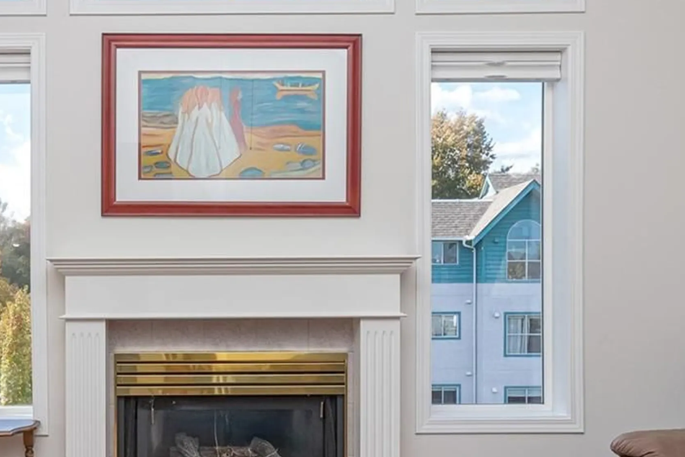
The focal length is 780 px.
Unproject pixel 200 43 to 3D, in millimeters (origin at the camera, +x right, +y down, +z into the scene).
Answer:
(-578, -731, 3181)

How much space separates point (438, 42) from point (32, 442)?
2255 mm

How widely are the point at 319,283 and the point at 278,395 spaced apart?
48 centimetres

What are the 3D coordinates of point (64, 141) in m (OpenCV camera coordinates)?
(-1.12, -0.35, 3.06)

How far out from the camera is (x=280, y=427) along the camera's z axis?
3167mm

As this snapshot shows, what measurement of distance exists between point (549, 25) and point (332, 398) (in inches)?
68.5

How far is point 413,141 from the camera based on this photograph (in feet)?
10.9

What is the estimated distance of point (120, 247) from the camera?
3047mm

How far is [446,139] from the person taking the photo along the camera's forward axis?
3.50 metres

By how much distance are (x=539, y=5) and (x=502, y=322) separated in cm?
129

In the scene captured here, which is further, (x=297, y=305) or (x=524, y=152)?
(x=524, y=152)

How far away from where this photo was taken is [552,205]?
3538 millimetres

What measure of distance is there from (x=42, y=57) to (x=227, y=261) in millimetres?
1123

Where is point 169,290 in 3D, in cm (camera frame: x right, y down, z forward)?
(-67, 23, 294)

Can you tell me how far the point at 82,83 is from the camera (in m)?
3.10

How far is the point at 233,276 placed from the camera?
9.80 ft

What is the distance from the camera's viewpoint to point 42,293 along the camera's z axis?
2.98 meters

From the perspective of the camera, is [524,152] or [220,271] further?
[524,152]

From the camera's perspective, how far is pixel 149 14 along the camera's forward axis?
10.4 feet

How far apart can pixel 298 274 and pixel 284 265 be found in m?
0.07
